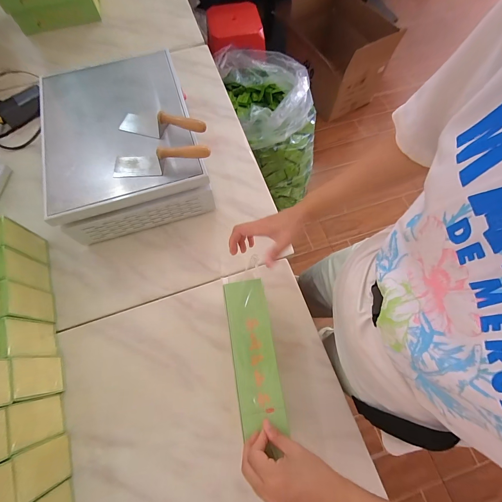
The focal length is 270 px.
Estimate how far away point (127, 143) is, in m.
0.560
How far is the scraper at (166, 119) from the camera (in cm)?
54.8
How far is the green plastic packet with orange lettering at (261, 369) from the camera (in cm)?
42.5
